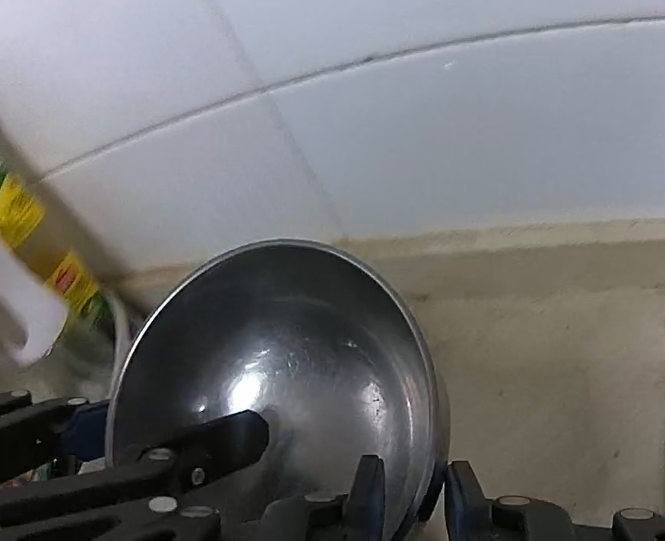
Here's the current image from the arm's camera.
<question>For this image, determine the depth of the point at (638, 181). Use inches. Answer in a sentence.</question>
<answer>The point at (638, 181) sits about 10.9 inches away.</answer>
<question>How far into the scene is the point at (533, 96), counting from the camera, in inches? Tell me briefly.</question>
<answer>Around 10.4 inches.</answer>
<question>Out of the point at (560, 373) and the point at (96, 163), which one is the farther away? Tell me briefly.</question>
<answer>The point at (96, 163), by depth.</answer>
